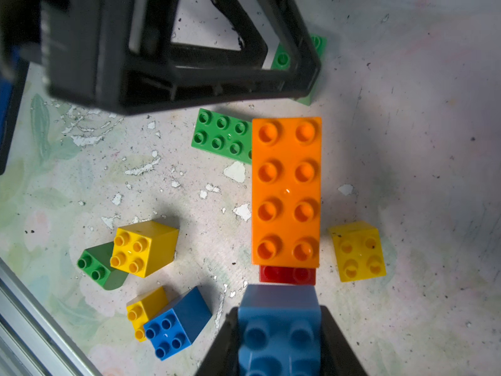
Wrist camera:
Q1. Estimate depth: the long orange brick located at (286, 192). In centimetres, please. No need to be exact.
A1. 9

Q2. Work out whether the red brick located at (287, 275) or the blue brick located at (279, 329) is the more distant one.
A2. red brick

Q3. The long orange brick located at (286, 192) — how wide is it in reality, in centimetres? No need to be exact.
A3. 3

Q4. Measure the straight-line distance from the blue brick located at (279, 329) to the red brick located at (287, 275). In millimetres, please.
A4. 29

